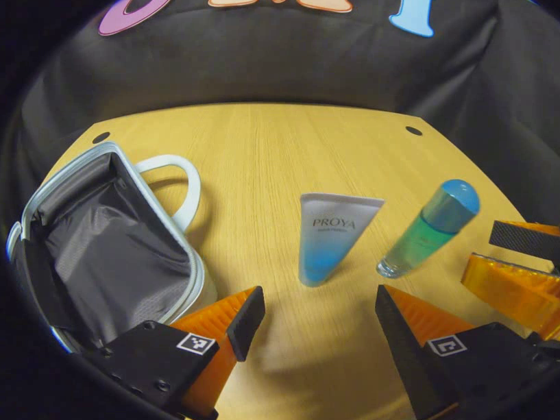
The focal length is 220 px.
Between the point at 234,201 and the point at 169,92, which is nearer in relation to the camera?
the point at 234,201

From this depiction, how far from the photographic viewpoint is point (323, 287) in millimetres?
211

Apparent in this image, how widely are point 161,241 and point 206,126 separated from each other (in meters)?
0.333

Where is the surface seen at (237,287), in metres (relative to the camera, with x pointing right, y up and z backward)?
(-0.046, -0.089, -0.210)

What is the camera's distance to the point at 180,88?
1.476 ft

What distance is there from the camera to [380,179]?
0.340 meters

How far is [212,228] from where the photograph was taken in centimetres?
25.8

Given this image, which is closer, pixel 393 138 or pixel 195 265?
pixel 195 265

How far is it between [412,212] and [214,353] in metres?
0.326

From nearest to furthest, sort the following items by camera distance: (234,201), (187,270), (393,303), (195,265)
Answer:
(393,303) < (195,265) < (187,270) < (234,201)

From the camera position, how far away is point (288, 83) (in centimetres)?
48.3

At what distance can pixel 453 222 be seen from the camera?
0.119 meters

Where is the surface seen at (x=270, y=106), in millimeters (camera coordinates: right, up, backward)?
(-37, 308, -522)

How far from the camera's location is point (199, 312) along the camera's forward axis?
108mm

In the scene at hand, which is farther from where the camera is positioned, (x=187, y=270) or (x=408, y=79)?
(x=408, y=79)

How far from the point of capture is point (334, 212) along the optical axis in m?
0.118

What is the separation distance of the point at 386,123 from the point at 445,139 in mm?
218

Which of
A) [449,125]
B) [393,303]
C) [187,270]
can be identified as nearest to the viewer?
[393,303]

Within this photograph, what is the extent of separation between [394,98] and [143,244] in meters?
0.743

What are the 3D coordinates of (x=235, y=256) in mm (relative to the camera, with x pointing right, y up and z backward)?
(-50, -58, -234)

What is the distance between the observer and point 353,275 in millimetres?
220

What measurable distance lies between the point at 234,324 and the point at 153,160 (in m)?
0.259

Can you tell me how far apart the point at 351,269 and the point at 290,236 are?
0.272ft
